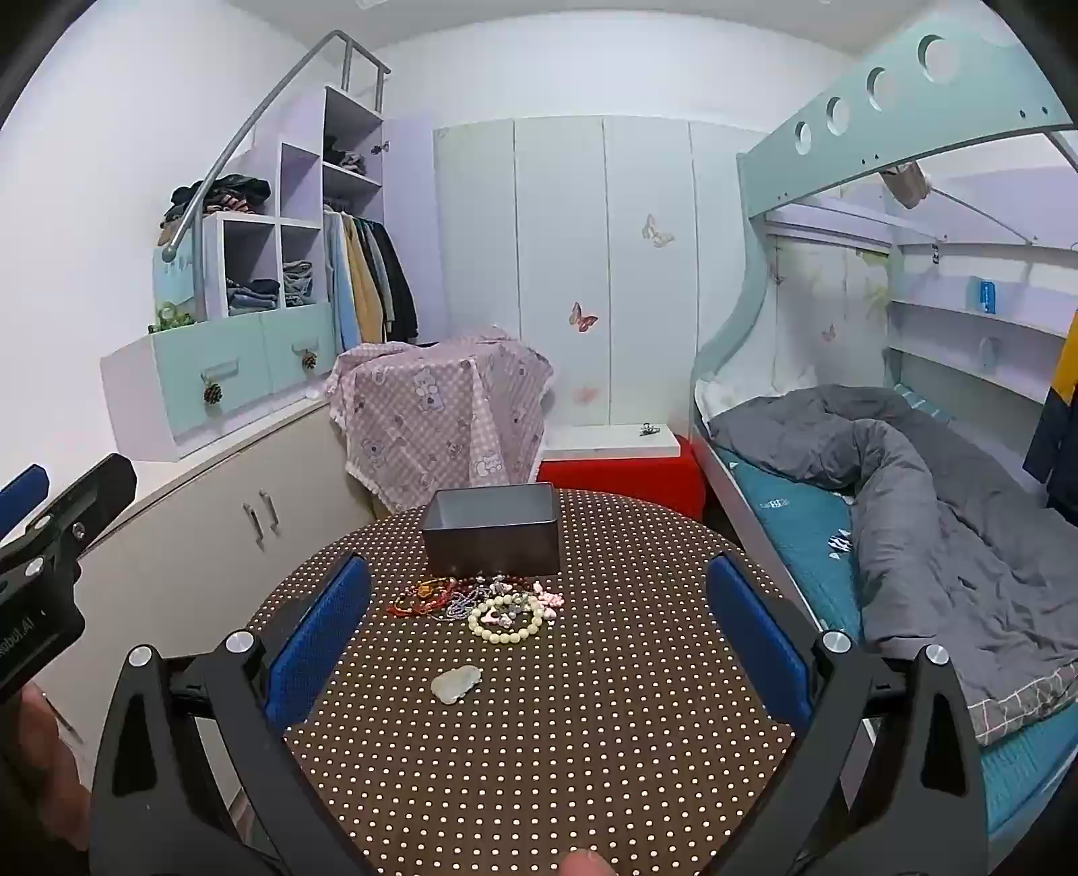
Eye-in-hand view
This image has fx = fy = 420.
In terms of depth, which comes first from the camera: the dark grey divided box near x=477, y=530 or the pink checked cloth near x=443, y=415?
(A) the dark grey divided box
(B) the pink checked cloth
(A) the dark grey divided box
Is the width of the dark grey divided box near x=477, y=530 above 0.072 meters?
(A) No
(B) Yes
(B) Yes
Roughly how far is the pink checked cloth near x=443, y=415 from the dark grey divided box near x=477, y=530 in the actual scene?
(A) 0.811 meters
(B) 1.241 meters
(A) 0.811 meters
